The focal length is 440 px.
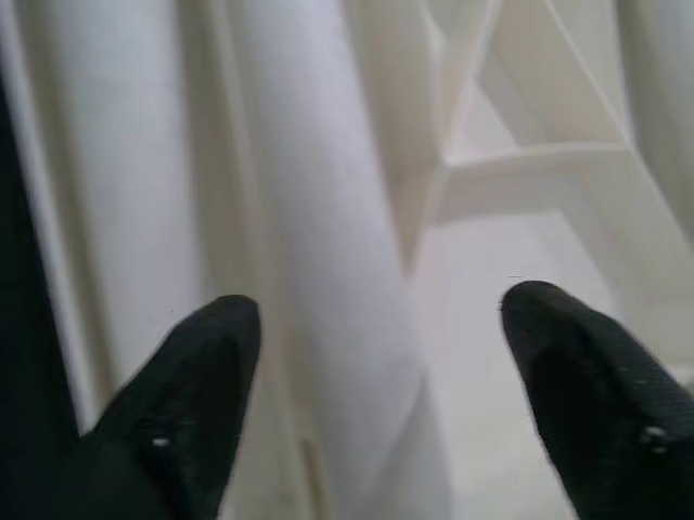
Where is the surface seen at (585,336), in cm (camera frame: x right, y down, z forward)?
(3.8, 1.3, 7.0)

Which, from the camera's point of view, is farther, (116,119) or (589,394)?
(116,119)

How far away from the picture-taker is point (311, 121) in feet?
0.372

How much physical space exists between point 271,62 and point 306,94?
12mm

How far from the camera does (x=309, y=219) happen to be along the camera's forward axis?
0.112m

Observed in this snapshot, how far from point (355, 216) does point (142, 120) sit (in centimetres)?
6.6

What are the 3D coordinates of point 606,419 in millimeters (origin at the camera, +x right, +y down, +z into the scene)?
(37, 24, 63)

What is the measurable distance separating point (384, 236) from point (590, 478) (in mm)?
69

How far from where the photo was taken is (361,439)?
0.109m

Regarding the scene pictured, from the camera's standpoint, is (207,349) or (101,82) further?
(101,82)

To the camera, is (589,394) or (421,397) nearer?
(589,394)

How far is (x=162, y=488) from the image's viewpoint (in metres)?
0.060

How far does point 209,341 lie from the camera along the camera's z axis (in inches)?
2.95

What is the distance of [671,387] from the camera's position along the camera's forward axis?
6.1 cm

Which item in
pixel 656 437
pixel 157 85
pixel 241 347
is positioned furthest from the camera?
pixel 157 85

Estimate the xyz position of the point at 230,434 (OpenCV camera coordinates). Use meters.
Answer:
(-0.022, 0.034, 0.084)

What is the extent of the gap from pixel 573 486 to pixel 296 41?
11.5 cm

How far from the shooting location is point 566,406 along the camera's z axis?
7.4 centimetres

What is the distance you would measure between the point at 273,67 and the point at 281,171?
0.028 meters

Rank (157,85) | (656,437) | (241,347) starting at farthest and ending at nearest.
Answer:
(157,85)
(241,347)
(656,437)

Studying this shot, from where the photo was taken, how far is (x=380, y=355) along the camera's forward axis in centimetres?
11.1

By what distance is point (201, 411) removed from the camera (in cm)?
6.9
